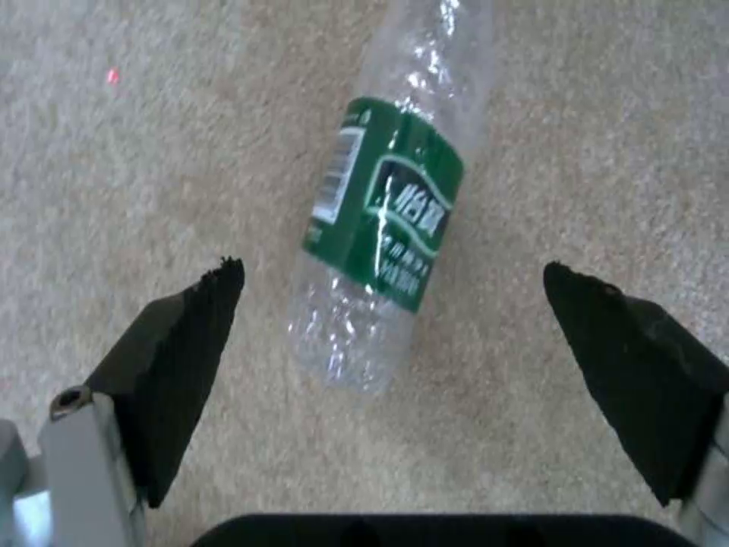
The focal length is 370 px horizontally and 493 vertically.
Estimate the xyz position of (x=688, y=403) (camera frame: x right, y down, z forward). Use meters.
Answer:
(0.064, 0.019, 0.073)

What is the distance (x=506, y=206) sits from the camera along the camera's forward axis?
20.7cm

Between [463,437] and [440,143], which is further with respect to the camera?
[463,437]

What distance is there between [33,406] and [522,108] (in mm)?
329

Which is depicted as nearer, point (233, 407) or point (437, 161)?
point (437, 161)

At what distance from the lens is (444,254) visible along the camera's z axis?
21.1cm

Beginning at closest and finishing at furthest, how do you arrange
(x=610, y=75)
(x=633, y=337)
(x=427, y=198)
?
1. (x=633, y=337)
2. (x=427, y=198)
3. (x=610, y=75)

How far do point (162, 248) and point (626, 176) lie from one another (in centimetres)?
26.7

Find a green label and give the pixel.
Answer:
(380, 219)

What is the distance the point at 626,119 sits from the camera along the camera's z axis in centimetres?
19.9

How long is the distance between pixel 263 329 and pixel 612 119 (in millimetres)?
216

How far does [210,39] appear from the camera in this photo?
0.21 meters

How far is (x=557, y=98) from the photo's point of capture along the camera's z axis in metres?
0.20

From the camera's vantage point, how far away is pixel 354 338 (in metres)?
0.16

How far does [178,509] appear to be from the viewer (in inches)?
9.13

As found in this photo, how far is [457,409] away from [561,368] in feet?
0.20

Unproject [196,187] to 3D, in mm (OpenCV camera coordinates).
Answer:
(-101, -39, 218)

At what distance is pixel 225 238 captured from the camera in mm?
219
